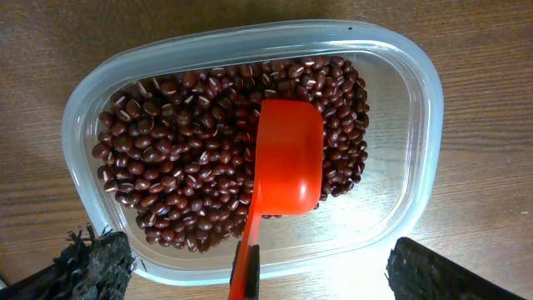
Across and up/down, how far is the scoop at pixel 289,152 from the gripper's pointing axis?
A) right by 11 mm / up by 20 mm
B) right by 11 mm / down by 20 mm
A)
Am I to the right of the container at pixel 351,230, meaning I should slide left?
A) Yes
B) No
B)
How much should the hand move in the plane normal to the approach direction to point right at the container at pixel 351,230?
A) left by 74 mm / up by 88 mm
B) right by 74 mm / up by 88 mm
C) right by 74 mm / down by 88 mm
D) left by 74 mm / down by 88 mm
C)
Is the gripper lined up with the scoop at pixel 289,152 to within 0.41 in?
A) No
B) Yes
A)
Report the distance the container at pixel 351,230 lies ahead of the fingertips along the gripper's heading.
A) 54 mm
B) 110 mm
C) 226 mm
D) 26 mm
B)
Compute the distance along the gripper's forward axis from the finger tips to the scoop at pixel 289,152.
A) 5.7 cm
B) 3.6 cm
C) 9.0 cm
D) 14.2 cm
B)
